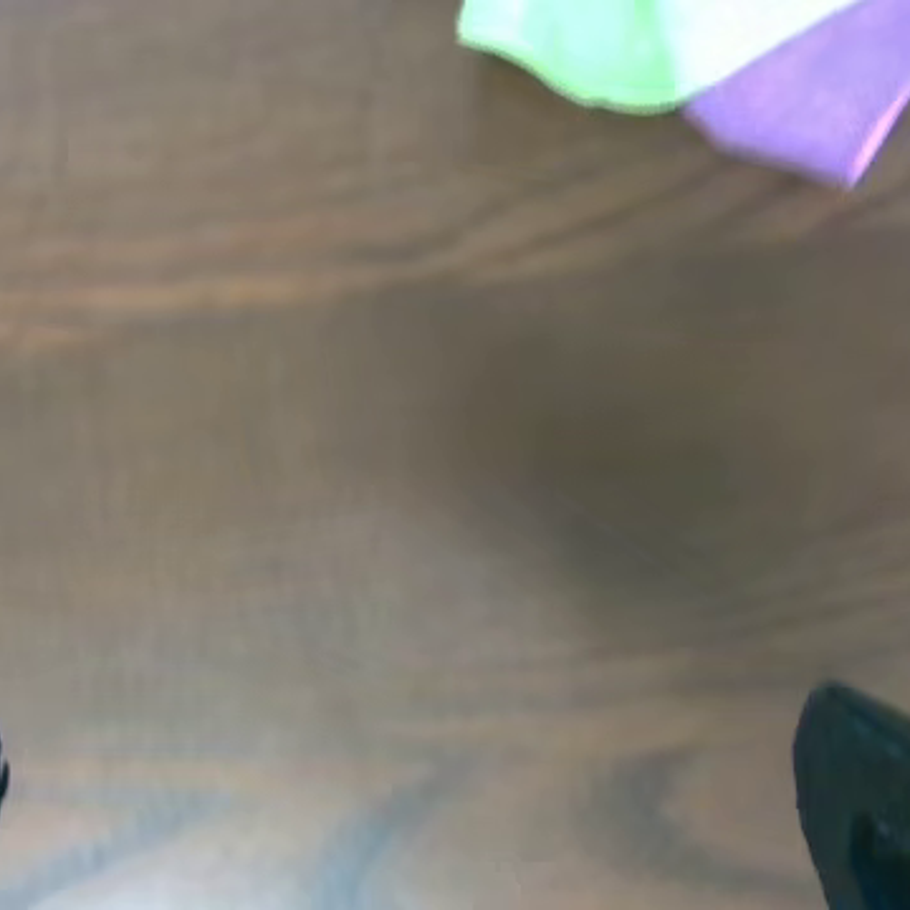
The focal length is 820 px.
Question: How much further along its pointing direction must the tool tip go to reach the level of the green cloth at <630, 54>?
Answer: 29 centimetres

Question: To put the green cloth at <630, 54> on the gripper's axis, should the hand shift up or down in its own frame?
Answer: Up

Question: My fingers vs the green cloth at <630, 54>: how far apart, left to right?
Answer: Right by 10 centimetres

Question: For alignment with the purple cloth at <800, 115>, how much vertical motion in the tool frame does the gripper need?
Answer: Up by 6 centimetres

